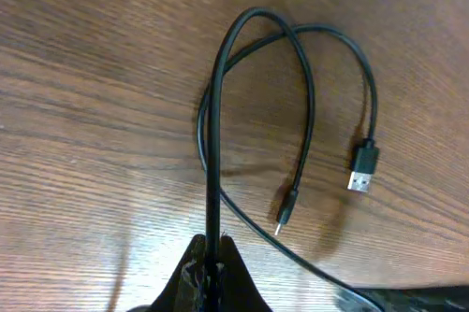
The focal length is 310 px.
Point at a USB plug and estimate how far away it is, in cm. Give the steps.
Position in the image: (364, 168)
Endpoints: (356, 189), (371, 139)
Apparent size = √((371 - 356)² + (189 - 139)²) = 52 px
True size ≈ 3.6 cm
Depth = focal length · true size / apparent size = 310 · 3.6 / 52 = 21.5 cm
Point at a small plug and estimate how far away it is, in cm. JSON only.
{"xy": [286, 207], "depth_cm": 18.3}
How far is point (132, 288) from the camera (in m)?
0.157
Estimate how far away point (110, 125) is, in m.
0.129
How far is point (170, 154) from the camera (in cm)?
14.4
